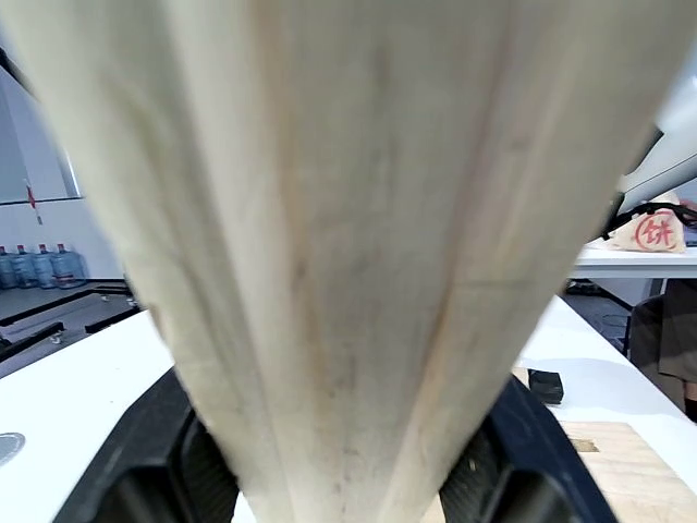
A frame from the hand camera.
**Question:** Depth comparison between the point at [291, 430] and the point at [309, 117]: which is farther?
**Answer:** point at [291, 430]

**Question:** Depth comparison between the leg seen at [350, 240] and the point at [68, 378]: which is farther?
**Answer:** point at [68, 378]

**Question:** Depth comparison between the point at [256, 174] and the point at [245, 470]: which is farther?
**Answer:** point at [245, 470]

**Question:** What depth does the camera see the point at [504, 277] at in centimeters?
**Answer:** 4.3

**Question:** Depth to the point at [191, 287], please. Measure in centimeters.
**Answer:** 4.4

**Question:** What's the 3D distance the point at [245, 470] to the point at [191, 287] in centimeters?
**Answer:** 4.0

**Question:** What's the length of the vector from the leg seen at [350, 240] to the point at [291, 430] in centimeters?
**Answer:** 3.6

